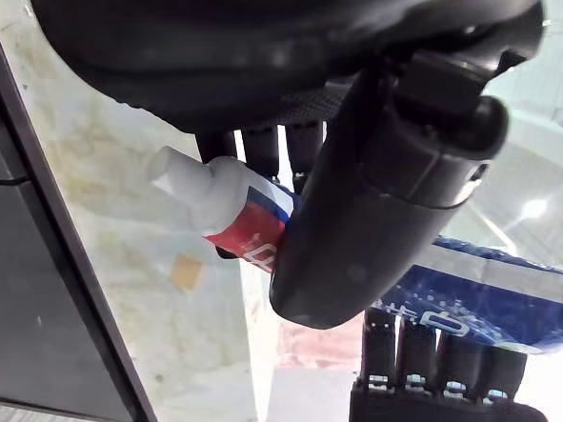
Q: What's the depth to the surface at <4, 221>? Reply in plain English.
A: It's roughly 270 millimeters from the lens.
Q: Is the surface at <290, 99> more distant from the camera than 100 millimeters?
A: Nope
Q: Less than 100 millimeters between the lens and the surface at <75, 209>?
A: Nope
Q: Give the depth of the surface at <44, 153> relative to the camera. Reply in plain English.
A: About 230 millimeters from the camera.
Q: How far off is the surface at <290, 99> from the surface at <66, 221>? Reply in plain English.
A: approx 270 millimeters
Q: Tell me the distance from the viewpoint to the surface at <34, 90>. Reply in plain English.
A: Depth: 209 millimeters.
